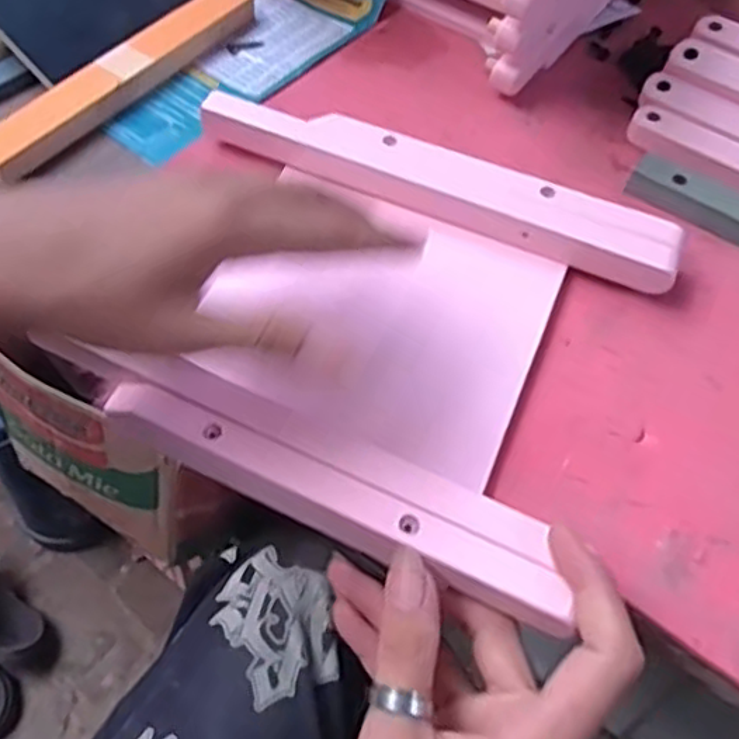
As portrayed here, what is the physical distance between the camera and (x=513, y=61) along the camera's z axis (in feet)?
1.482

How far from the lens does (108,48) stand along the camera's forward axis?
1.513 feet

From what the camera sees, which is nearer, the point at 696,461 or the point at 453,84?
the point at 696,461

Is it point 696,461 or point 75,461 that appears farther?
point 75,461

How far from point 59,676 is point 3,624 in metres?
0.092

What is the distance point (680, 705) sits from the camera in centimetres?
61.1

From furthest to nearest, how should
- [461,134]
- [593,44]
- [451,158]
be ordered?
[593,44] → [461,134] → [451,158]

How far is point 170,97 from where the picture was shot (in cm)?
46.9

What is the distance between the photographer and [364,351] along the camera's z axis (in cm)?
36.9

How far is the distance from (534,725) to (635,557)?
9.2 cm

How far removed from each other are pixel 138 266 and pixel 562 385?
0.212 metres

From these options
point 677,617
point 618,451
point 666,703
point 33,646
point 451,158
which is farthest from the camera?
point 33,646

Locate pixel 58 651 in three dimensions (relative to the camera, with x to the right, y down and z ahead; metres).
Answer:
(-0.378, 0.340, 0.961)

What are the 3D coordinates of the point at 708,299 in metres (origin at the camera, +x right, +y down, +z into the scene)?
(0.164, -0.036, 0.413)

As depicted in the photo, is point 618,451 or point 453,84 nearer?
point 618,451

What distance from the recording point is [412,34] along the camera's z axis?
502 millimetres

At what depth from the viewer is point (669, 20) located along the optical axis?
52.2 cm

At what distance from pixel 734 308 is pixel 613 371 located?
74 millimetres

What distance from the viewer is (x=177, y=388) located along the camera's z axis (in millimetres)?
336

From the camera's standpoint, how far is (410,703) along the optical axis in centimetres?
28.8

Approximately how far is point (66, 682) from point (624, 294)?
827mm

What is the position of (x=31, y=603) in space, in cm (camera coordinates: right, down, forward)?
(-42.2, 29.0, 98.0)

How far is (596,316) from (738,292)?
0.238 ft
